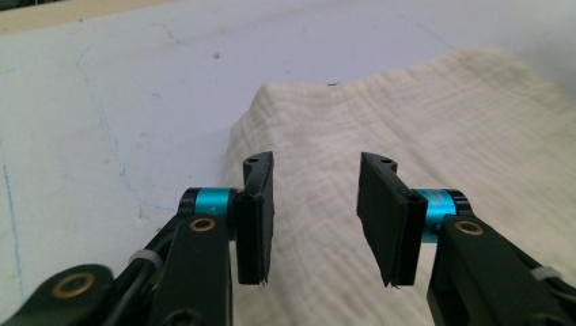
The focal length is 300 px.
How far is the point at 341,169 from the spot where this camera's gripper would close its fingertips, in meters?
0.072

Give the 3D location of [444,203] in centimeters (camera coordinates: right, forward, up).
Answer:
(4.2, 7.9, -1.1)

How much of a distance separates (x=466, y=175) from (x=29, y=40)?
1.092 ft

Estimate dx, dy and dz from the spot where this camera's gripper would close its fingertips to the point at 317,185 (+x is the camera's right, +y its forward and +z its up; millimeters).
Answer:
(7, 60, -6)

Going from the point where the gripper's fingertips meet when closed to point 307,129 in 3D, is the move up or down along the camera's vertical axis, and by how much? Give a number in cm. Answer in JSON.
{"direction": "up", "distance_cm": 3.0}

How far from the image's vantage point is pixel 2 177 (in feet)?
0.527

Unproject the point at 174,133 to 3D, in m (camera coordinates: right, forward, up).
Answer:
(-0.072, 0.187, 0.019)

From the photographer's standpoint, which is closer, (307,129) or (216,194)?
(216,194)

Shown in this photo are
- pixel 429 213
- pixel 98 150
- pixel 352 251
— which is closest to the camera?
pixel 429 213

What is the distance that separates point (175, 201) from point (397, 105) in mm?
166

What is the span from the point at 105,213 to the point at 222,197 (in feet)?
0.351

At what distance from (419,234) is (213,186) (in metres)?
0.120

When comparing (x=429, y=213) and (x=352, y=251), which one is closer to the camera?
(x=429, y=213)

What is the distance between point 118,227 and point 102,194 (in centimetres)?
2.3

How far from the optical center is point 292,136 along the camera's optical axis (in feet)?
0.633

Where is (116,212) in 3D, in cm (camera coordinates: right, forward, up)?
(-9.1, 15.4, -2.6)

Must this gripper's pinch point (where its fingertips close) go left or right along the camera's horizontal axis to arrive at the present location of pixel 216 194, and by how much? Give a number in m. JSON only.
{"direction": "left", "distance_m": 0.030}

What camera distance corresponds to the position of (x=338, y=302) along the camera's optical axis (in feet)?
0.453

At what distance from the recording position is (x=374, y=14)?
0.953ft

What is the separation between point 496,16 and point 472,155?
21.0 centimetres

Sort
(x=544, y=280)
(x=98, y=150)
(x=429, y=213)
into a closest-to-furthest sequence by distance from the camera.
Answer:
(x=544, y=280)
(x=429, y=213)
(x=98, y=150)

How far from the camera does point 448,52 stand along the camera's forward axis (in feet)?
0.866

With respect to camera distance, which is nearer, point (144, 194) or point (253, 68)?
point (144, 194)

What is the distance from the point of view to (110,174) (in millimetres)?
167

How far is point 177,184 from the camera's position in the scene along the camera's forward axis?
6.56 inches

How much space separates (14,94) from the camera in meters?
0.195

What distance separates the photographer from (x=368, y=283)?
0.144 meters
